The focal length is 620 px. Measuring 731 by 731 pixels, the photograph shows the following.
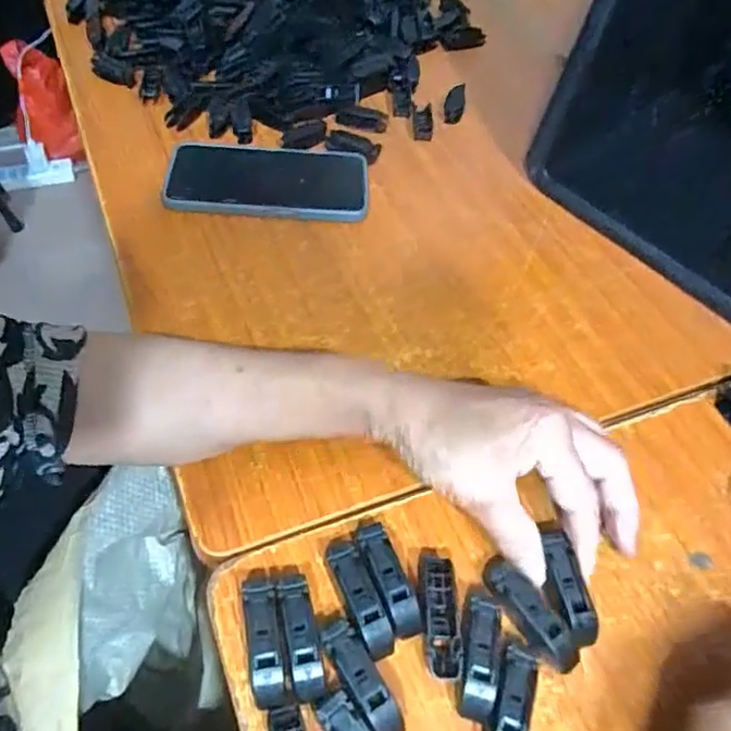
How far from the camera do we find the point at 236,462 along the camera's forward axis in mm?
366

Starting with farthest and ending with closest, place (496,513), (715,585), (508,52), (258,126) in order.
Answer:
1. (508,52)
2. (258,126)
3. (715,585)
4. (496,513)

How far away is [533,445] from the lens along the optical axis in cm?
33.4

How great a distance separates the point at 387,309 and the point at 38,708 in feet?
1.04

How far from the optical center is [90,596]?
16.33 inches

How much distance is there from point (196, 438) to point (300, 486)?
0.07 m

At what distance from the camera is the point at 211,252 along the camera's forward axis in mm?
464

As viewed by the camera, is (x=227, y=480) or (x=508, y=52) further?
(x=508, y=52)

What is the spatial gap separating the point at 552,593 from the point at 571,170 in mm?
414

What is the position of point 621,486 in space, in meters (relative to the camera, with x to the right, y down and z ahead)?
(0.137, 0.065, 0.365)

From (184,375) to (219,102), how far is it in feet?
1.07

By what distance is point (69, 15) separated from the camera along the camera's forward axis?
597mm

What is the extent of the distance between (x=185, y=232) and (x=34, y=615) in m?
0.29

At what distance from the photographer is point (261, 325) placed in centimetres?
43.4

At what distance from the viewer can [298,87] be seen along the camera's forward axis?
0.56 m

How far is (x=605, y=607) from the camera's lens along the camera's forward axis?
1.173ft

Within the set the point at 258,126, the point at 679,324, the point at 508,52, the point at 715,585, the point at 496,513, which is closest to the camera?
the point at 496,513

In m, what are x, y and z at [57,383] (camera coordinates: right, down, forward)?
(-0.165, 0.009, 0.315)

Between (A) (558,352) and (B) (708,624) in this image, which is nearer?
(B) (708,624)

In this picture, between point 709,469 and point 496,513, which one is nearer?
point 496,513

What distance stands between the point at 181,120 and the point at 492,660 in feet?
1.55

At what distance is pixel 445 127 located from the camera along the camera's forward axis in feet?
1.92

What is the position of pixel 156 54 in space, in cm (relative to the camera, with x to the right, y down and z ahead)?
(-20.3, -30.1, 56.0)
